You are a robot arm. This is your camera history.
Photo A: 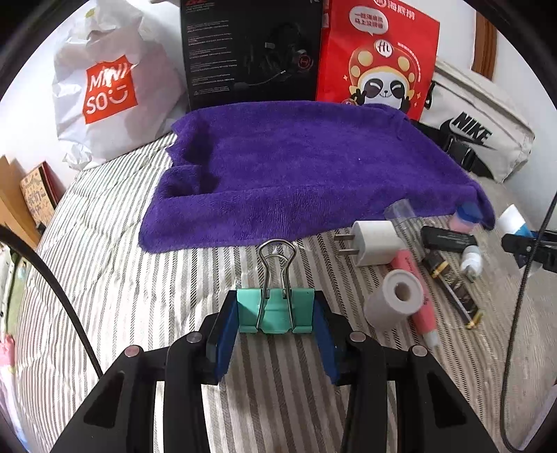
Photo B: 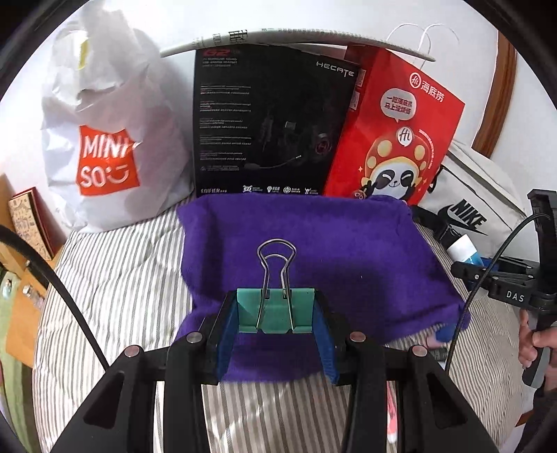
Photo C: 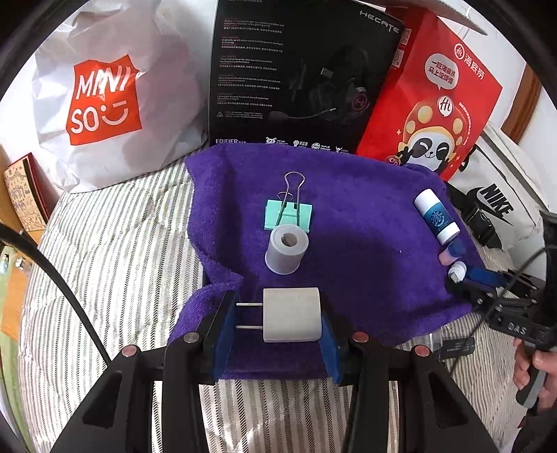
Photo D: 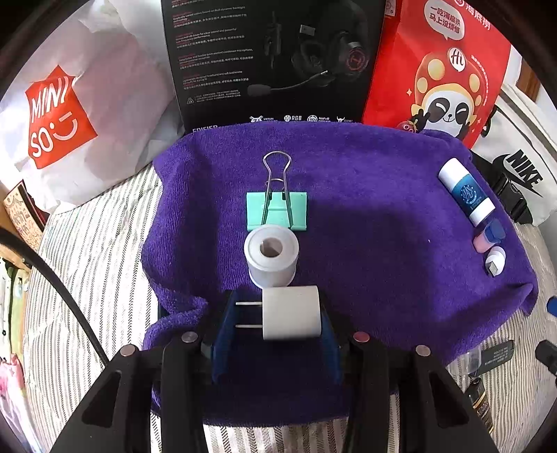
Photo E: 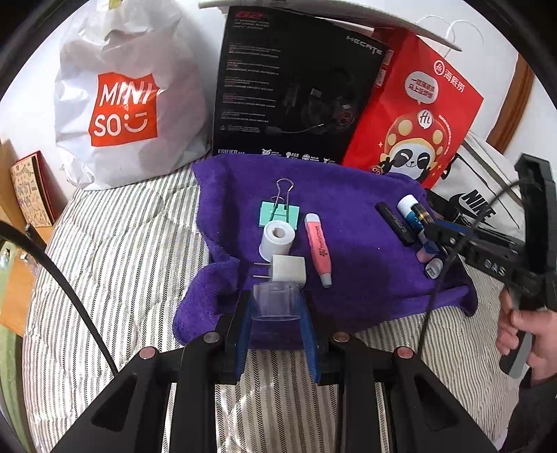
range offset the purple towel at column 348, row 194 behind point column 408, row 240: 4.0 centimetres
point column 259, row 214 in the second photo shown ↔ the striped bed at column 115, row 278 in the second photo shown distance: 20.8 centimetres
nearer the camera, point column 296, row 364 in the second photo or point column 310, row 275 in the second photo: point column 296, row 364 in the second photo
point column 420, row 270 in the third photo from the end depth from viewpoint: 19.9 centimetres
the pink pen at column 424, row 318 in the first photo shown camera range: 11.0 centimetres
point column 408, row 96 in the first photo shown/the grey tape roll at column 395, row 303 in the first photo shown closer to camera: the grey tape roll at column 395, row 303 in the first photo shown
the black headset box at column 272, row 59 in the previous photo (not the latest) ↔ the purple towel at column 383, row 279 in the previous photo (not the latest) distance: 21.2 centimetres
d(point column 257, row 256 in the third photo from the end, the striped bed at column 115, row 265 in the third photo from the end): 13.2 centimetres
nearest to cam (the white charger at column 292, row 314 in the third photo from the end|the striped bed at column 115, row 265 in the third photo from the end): the white charger
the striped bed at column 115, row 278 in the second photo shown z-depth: 20.5 centimetres
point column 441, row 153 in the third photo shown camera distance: 25.3 centimetres
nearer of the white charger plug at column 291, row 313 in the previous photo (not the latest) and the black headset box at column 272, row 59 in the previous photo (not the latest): the white charger plug
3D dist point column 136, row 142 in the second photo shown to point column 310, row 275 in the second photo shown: 24.0 centimetres
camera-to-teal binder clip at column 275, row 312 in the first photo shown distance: 10.7 centimetres
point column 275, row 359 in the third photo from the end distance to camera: 12.5 centimetres
